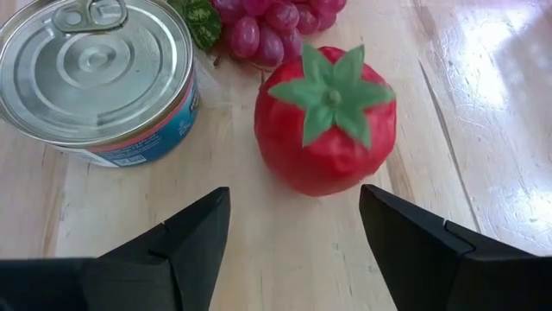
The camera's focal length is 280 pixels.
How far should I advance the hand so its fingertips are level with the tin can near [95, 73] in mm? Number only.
35

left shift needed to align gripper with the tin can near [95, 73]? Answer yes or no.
yes

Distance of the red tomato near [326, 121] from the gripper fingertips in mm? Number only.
32

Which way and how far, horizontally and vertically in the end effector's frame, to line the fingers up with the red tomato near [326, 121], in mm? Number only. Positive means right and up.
+9, +30

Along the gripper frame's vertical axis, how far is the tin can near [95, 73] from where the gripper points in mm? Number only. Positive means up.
+45

